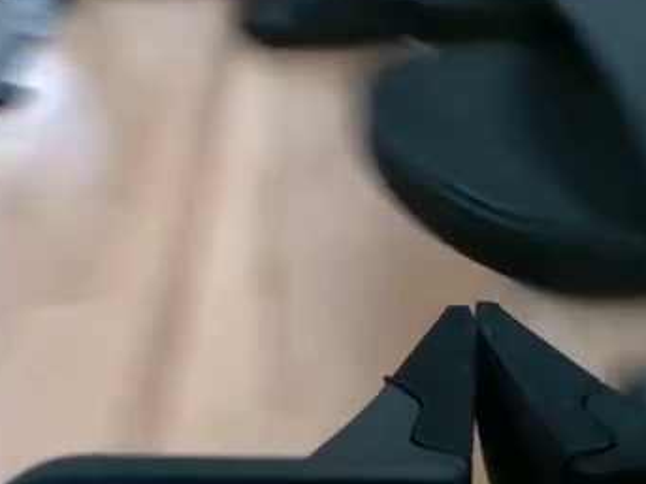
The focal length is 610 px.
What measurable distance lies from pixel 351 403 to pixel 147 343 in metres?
0.115

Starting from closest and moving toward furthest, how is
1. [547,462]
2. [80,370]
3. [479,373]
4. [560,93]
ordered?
[547,462]
[479,373]
[560,93]
[80,370]

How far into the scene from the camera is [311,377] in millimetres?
311

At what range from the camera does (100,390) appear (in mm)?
318

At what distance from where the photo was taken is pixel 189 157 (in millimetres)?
460

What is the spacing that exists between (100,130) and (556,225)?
1.372 ft

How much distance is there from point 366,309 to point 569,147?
19.5 cm

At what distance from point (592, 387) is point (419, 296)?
275mm

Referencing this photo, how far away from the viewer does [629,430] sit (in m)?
0.058

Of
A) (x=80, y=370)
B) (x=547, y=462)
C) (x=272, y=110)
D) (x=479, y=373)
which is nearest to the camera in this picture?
(x=547, y=462)

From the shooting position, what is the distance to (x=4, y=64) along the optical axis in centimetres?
57.4

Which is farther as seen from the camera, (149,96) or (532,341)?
(149,96)

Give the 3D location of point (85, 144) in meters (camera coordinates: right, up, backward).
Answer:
(-0.175, 0.074, -0.481)

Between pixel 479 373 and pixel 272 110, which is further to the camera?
pixel 272 110

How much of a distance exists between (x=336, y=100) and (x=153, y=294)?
0.763ft

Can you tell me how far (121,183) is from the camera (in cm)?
44.2

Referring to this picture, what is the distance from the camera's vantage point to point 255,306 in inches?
13.75

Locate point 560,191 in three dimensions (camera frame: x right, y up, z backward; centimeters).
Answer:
(6.4, 1.4, -15.6)

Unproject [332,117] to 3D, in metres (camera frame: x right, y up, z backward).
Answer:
(0.009, 0.100, -0.487)

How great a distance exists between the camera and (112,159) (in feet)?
1.523

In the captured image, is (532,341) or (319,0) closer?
(532,341)

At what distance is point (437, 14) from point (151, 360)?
222 millimetres

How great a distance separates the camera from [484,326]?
0.297 ft
